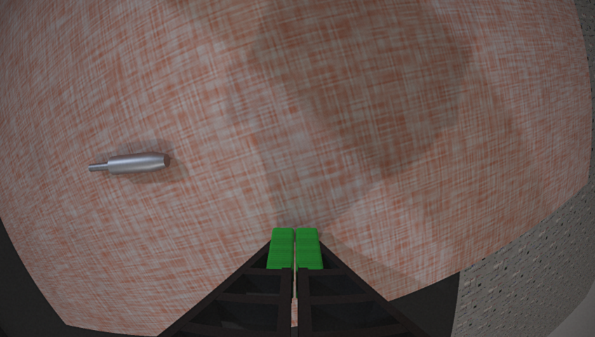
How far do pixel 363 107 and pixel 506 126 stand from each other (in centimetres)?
8.6

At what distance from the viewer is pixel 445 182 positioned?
0.343 feet

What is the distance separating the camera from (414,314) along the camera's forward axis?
131 mm

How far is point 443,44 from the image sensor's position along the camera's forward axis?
0.087 metres

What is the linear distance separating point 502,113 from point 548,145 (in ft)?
0.195

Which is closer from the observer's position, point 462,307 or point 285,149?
point 285,149

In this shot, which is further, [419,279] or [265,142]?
[419,279]

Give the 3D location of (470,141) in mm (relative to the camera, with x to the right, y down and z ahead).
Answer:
(85, -13, 99)

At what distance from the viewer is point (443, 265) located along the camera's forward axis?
11.9 cm

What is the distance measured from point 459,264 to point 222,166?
0.145 m

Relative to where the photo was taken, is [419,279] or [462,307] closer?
[419,279]

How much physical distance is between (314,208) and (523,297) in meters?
2.657

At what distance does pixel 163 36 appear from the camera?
0.083 metres

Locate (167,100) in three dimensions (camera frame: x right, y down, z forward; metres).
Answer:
(-0.055, -0.029, 0.091)

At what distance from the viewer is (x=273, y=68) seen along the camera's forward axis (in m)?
0.090

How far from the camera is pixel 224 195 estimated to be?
0.103m

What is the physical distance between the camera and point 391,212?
0.353ft

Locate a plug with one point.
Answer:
[133,163]
